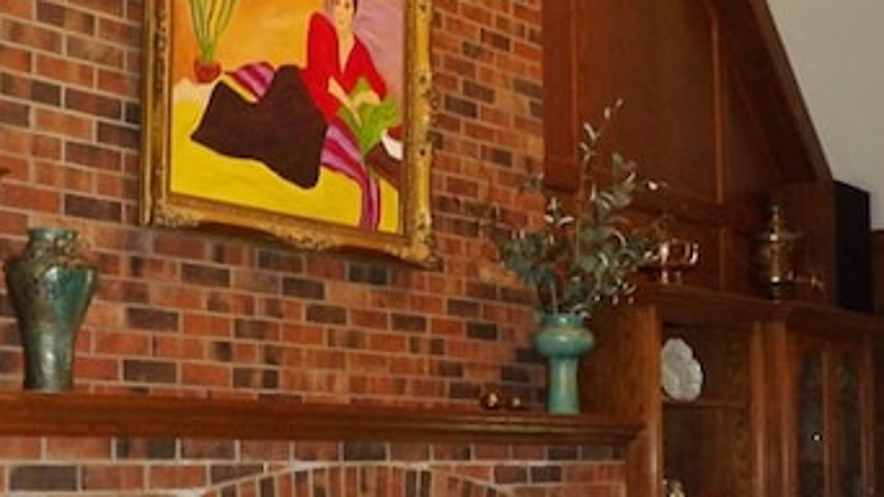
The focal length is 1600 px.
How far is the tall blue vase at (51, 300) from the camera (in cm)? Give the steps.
Endpoints: (43, 225), (70, 390)
Actual span ≈ 36.7 cm
Span in the image = √((70 - 43)² + (390 - 225)²) = 167 px
Depth = focal length × actual span / span in the image = 1600 × 36.7 / 167 = 351.6 cm
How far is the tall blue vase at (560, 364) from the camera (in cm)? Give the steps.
Endpoints: (565, 313), (560, 416)
Actual span ≈ 32.7 cm
Span in the image = √((565 - 560)² + (416 - 313)²) = 103 px
Depth = focal length × actual span / span in the image = 1600 × 32.7 / 103 = 508.0 cm
